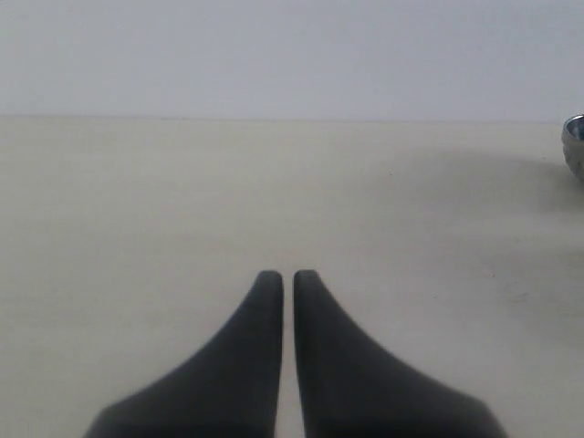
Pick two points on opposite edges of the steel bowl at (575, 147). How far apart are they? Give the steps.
Physical span ≈ 6.5 cm
Edges: (572, 117), (572, 172)
Span in the image = 172 - 117 = 55 px
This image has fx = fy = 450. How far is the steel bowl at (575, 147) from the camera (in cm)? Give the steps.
Depth = focal length * physical span / span in the image = 450 * 6.5 / 55 = 53.2 cm
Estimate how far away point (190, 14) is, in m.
0.60
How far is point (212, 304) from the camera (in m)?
0.36
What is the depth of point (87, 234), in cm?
43.4
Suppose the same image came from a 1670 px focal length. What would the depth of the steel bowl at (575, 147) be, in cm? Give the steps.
Depth = focal length * physical span / span in the image = 1670 * 6.5 / 55 = 197.4 cm
